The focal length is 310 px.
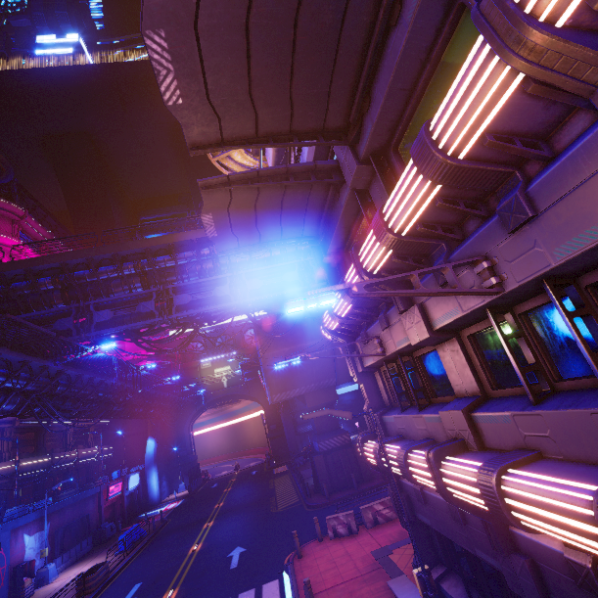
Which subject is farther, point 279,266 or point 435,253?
point 279,266

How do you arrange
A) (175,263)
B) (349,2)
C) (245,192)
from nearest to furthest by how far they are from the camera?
(349,2) → (245,192) → (175,263)

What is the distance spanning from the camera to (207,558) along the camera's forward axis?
18.7 meters

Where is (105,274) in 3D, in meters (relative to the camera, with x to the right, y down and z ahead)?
(-12.77, -1.63, 20.54)

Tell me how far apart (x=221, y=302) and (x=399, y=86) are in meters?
17.9

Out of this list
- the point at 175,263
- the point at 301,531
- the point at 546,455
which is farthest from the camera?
the point at 175,263

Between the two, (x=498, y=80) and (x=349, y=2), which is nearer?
(x=498, y=80)

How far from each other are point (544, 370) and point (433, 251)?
2.67 meters

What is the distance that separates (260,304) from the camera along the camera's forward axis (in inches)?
884

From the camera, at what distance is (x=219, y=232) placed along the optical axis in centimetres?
1087

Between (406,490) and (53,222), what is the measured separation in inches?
2584

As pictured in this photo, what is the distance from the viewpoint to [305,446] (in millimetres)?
45707

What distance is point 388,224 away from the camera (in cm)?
586

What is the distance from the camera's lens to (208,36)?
543cm

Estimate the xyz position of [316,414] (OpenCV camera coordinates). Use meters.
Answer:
(0.46, 3.02, 8.26)

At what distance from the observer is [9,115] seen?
186ft

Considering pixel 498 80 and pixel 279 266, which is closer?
pixel 498 80

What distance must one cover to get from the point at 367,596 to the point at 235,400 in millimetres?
50076

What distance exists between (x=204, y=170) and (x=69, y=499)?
204ft

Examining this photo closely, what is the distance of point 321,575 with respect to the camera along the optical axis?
12869mm

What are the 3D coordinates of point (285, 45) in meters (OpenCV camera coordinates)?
(-0.26, -4.85, 5.91)

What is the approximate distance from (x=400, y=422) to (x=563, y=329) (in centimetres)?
570

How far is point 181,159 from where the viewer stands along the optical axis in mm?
73990
